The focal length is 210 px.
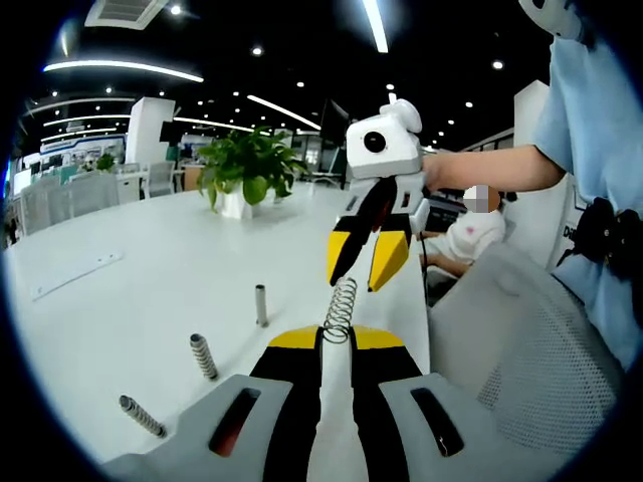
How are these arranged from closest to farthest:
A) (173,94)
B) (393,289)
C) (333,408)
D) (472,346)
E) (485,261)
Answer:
(333,408) < (472,346) < (485,261) < (393,289) < (173,94)

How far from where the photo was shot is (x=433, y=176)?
0.811 ft

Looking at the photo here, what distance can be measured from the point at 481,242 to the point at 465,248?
88mm

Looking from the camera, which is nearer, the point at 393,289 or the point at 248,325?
the point at 248,325

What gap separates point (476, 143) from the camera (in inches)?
150.76

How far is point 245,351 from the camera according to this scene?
0.196 m

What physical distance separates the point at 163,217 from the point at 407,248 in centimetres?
73.7

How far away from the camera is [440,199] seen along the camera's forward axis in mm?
2607

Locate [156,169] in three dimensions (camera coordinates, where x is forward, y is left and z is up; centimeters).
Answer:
(204.7, 234.4, 88.1)

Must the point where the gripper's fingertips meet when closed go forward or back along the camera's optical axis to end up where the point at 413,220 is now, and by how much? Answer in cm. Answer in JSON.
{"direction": "forward", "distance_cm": 5.5}

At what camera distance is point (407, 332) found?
10.32 inches

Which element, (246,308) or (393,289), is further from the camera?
(393,289)

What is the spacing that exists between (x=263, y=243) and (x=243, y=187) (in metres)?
0.191

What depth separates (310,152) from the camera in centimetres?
579.2

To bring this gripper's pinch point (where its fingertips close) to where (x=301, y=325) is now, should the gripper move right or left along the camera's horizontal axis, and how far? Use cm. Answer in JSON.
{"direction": "left", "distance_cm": 4.0}

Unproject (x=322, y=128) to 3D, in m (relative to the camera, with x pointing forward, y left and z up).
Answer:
(1.594, 0.067, 0.876)

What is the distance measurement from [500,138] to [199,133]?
7439mm

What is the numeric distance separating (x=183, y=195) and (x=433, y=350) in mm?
1188

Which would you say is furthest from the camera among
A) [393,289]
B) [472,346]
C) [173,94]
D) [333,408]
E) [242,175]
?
[173,94]

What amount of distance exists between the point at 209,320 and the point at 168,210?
648mm

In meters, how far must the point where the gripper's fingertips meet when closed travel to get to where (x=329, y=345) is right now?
0.136

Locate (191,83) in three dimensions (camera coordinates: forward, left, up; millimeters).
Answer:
(3126, 3162, 3436)

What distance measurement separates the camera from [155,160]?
3.126 m

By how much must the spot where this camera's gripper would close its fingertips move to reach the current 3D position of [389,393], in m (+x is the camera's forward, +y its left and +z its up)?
(-0.064, -0.015, 0.009)

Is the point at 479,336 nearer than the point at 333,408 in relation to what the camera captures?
No

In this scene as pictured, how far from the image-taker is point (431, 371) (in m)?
0.207

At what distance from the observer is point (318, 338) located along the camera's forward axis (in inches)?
3.63
